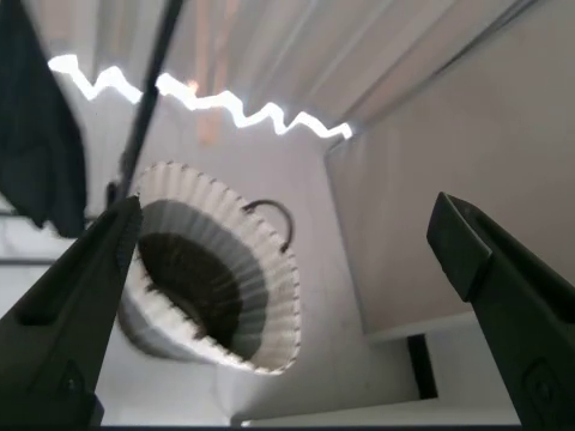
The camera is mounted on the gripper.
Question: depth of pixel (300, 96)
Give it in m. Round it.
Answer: ~1.6 metres

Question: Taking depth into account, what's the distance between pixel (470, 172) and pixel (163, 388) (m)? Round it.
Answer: ~1.1 metres

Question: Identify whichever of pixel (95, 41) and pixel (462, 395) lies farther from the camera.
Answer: pixel (462, 395)

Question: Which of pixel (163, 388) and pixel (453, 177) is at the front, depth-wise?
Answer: pixel (163, 388)

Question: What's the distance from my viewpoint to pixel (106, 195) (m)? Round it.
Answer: ~1.2 metres

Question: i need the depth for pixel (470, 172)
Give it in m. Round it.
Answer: ~1.3 metres

